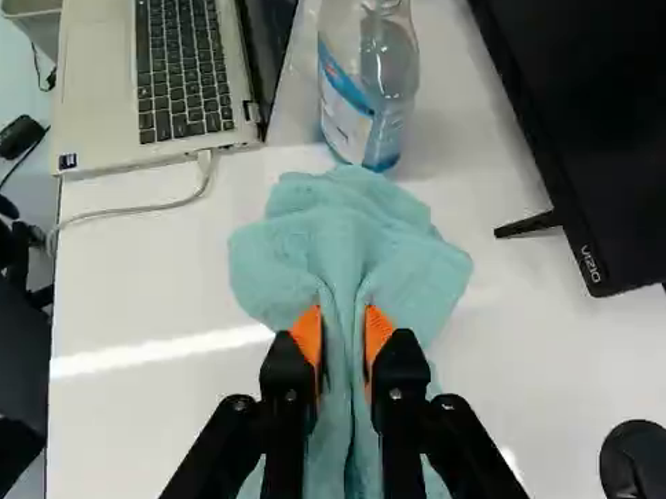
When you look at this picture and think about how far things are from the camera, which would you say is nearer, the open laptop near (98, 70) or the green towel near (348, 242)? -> green towel
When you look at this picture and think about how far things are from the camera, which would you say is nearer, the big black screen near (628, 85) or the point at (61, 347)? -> big black screen near (628, 85)
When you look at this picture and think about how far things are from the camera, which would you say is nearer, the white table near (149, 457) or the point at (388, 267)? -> point at (388, 267)
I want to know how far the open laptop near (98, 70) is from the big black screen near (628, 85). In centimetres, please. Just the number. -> 52.5
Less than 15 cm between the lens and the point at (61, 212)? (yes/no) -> No
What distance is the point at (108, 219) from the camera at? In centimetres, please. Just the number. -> 34.6
